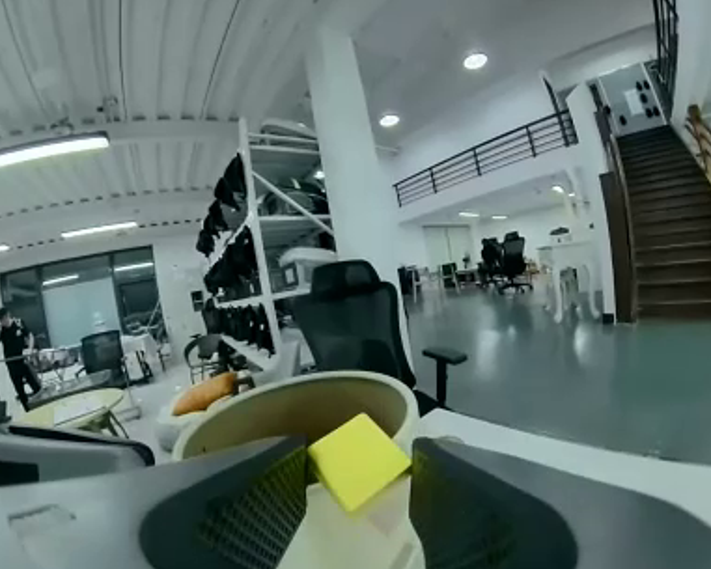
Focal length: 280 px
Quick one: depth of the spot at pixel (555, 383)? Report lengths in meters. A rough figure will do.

1.4

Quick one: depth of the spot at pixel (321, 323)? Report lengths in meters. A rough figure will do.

1.3

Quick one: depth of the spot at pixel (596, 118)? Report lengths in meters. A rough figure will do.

2.8

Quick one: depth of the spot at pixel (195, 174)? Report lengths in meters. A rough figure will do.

3.7

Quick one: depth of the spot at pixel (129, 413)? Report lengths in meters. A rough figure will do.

2.4

